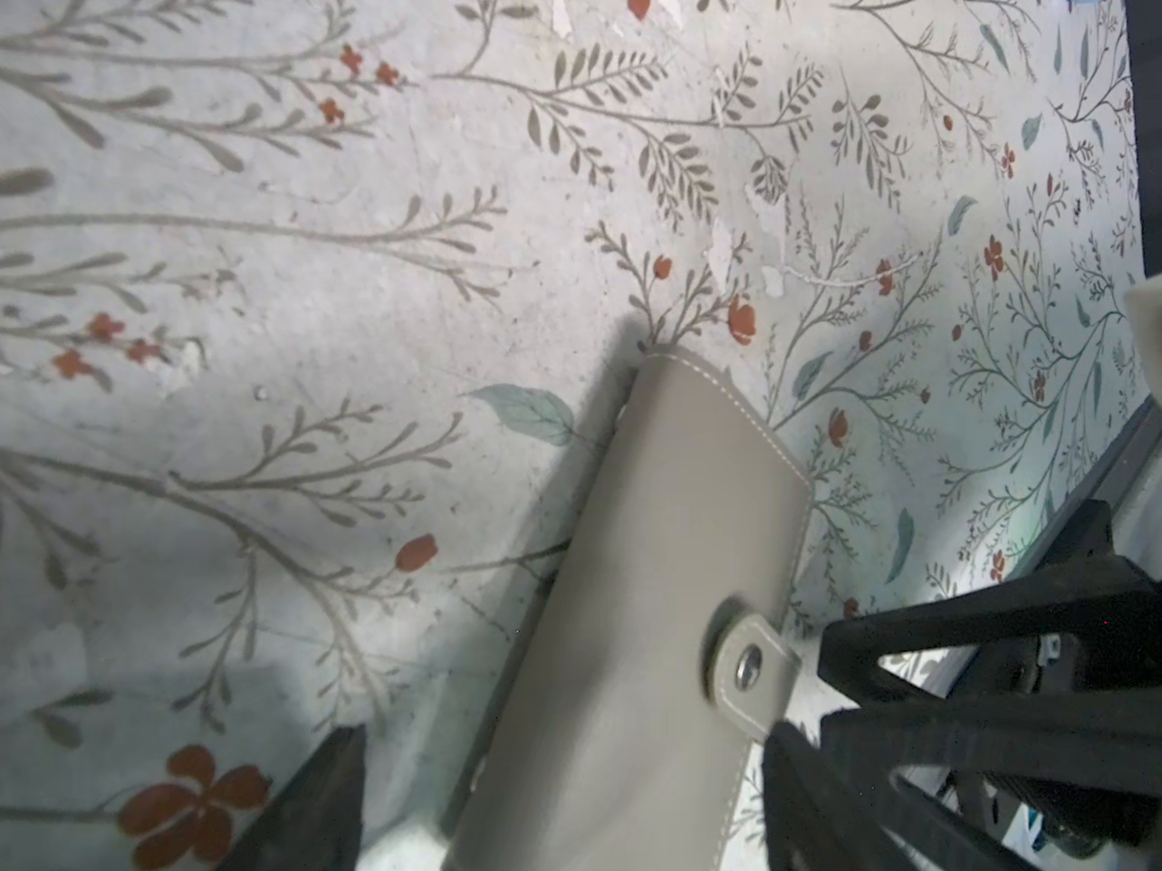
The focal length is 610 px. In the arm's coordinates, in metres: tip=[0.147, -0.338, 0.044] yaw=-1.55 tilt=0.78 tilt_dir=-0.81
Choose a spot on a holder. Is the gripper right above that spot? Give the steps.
Holder: at (640, 621)
Spot straight below the gripper: (458, 694)
Offset right in the image ≈ 0.028 m
Offset up in the image ≈ 0.013 m
Image right, in the arm's axes = (cos(yaw), sin(yaw)) = (cos(-1.55), sin(-1.55)) = (0.021, -1.000)
Image up, in the arm's axes = (-sin(yaw), cos(yaw)) = (1.000, 0.021)
Move = offset right * image right + offset up * image up = 0.028 * (0.021, -1.000) + 0.013 * (1.000, 0.021) = (0.014, -0.028) m
New position = tip + move = (0.147, -0.338) + (0.014, -0.028) = (0.161, -0.366) m
Length of the move = sqrt(0.014^2 + (-0.028)^2) = 0.031 m
Lined up (within 0.02 m)? 0.031 >= 0.02, so no
